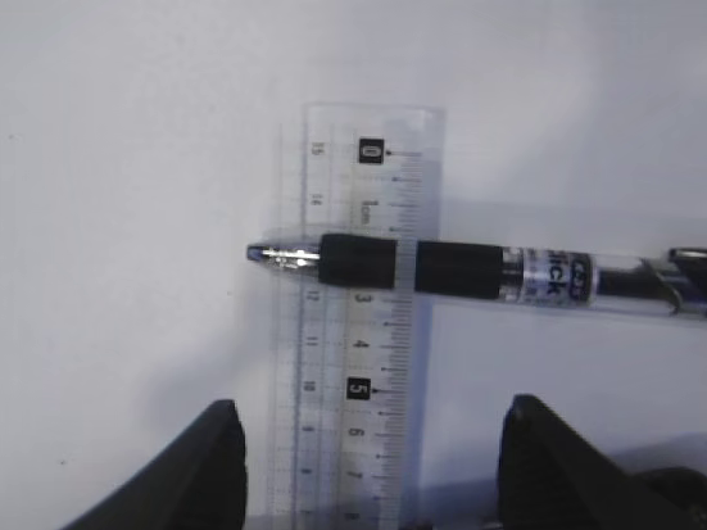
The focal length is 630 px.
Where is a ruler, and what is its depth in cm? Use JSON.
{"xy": [363, 166], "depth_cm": 13.7}
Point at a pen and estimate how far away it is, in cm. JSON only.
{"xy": [699, 282], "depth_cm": 13.1}
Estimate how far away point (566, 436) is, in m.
0.099
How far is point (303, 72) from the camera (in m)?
0.135
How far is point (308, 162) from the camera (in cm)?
13.8
